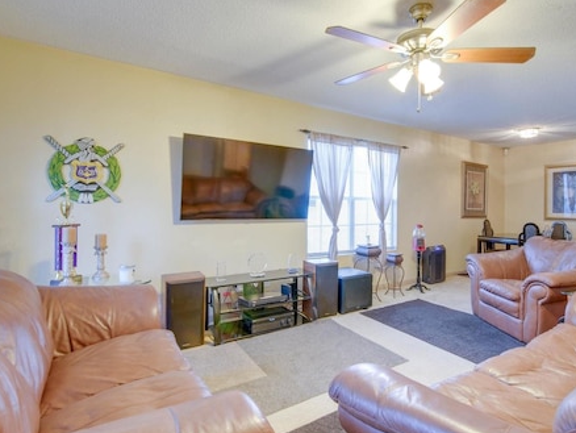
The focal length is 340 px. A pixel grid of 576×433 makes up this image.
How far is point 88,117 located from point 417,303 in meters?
4.14

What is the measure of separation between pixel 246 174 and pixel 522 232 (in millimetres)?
5303

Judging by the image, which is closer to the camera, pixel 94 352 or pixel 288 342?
pixel 94 352

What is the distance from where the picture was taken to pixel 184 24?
245 cm

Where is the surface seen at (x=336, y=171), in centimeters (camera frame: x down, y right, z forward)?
(-60, 66, 445)

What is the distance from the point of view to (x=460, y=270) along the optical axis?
6106mm

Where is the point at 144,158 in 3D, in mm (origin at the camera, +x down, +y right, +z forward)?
(-567, -1364, 3429)

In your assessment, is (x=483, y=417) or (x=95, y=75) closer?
(x=483, y=417)

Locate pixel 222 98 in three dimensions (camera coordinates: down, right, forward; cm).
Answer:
(-130, -68, 376)

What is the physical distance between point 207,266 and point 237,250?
1.20 ft

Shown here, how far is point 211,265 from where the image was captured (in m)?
3.78

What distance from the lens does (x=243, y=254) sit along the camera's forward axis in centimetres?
396

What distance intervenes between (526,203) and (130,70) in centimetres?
697

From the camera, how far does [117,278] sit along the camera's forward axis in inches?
130

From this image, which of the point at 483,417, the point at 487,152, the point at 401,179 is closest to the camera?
the point at 483,417

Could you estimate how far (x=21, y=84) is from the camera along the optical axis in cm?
297

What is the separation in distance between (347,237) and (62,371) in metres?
3.68

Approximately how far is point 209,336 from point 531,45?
376cm

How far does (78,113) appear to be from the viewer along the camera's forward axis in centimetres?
317

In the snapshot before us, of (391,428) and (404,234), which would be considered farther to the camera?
(404,234)

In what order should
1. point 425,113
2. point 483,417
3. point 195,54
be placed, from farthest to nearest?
point 425,113, point 195,54, point 483,417

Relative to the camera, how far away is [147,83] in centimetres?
341

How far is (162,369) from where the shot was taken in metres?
1.69
